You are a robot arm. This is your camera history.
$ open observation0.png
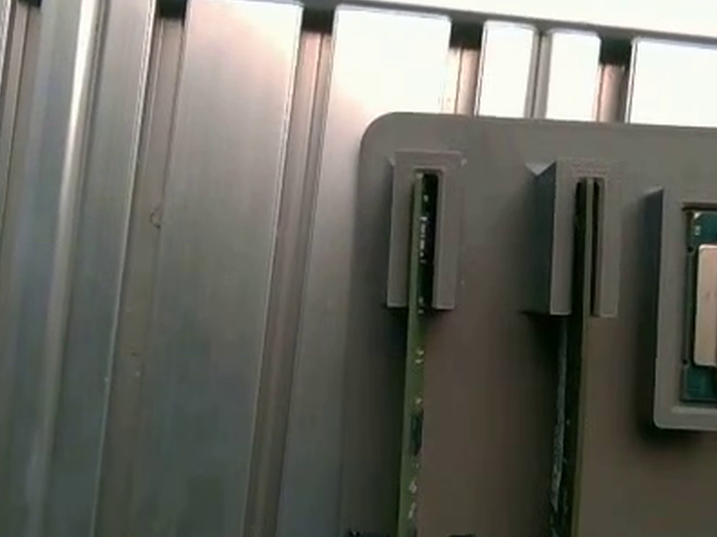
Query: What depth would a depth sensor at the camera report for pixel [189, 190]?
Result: The depth is 19.1 centimetres.
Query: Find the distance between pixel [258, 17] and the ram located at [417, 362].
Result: I get 10.1 centimetres.
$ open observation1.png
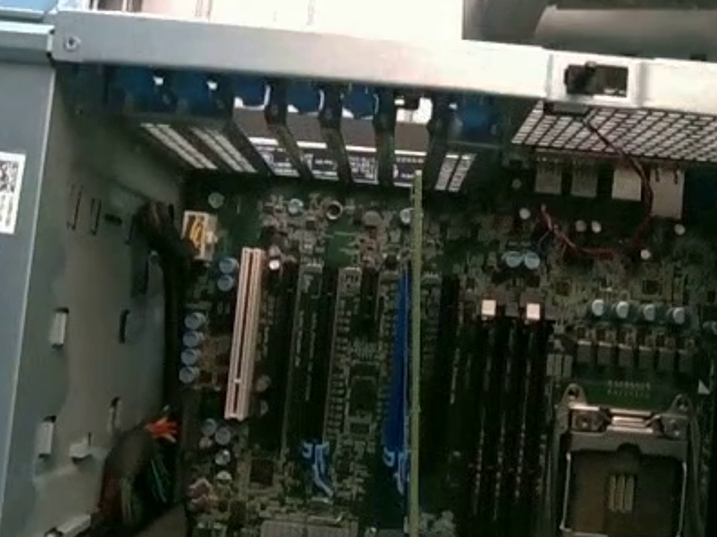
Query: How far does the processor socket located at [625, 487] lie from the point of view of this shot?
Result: The processor socket located at [625, 487] sits about 35.2 centimetres away.
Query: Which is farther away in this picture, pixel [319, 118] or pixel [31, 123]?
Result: Pixel [319, 118] is further away.
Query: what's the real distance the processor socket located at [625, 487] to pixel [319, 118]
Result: 23.9 centimetres
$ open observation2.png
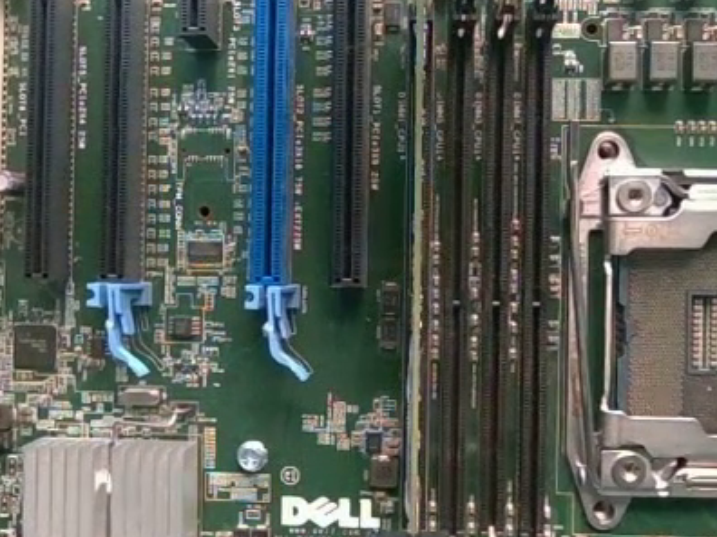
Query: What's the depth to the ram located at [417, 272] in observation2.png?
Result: The camera is 18.0 centimetres from the ram located at [417, 272] in observation2.png.
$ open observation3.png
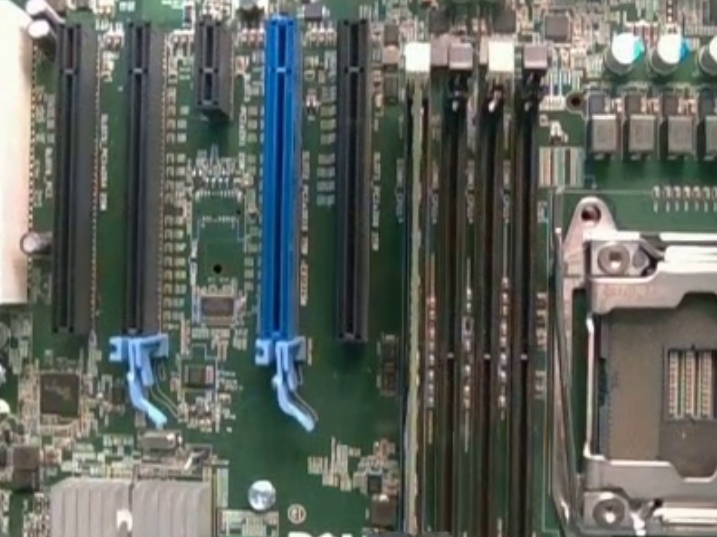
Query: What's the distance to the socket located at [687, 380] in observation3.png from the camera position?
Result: The depth is 19.6 centimetres.
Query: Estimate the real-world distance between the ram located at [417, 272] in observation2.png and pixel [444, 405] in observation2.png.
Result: Close to 3.6 centimetres.
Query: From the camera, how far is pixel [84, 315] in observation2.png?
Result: Somewhere near 19.8 centimetres.
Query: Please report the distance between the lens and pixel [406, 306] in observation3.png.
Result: I'd estimate 20.4 centimetres.
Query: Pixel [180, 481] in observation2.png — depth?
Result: About 18.8 centimetres from the camera.
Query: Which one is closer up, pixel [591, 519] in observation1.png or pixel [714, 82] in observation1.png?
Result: Pixel [714, 82] in observation1.png is in front.
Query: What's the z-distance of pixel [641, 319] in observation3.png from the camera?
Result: The depth is 19.6 centimetres.
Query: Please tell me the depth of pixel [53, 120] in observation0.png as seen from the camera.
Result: Depth: 19.4 centimetres.
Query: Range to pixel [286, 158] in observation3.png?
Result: 20.3 centimetres, roughly.
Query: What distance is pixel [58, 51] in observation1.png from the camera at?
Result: Around 22.9 centimetres.
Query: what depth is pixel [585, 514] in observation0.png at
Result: About 17.7 centimetres from the camera.
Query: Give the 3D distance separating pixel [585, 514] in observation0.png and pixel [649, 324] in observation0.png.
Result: They're about 5.0 centimetres apart.
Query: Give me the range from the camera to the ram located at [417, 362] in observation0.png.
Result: It's about 16.8 centimetres away.
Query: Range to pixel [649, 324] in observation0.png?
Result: Its depth is about 17.5 centimetres.
